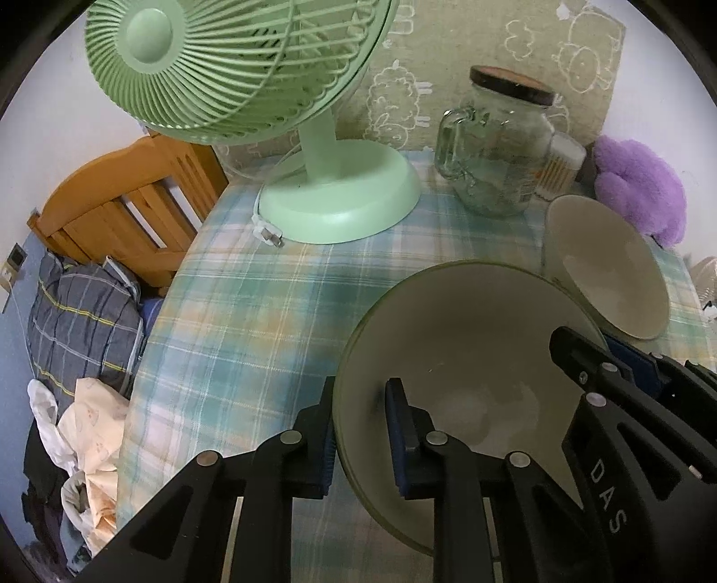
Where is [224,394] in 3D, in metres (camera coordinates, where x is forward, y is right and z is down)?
(0.176, -0.099, 0.060)

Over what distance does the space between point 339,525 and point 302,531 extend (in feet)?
0.08

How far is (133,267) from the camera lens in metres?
0.59

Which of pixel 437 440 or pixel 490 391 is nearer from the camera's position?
pixel 437 440

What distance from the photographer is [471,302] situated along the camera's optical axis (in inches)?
5.09

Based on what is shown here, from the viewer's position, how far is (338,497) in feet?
0.46

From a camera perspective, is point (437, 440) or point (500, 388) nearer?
point (437, 440)

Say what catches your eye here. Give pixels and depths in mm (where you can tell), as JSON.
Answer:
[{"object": "wide grey-green plate", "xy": [466, 340], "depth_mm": 141}, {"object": "wooden chair", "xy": [125, 206]}, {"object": "grey bowl", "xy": [609, 265]}, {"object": "green desk fan", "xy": [278, 90], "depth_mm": 98}]

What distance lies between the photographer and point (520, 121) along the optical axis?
0.15 metres

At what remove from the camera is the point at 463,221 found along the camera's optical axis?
237 mm

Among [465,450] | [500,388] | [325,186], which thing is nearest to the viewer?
[465,450]

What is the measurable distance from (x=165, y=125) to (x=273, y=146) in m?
0.24

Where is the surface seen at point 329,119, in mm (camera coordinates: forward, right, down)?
(199, -28, -170)

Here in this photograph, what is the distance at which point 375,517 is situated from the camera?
0.07 metres

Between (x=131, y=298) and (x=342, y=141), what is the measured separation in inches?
27.22

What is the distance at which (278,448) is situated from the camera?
0.07m

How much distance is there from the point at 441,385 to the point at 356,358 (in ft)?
0.21

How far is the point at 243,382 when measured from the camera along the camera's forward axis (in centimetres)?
18.0
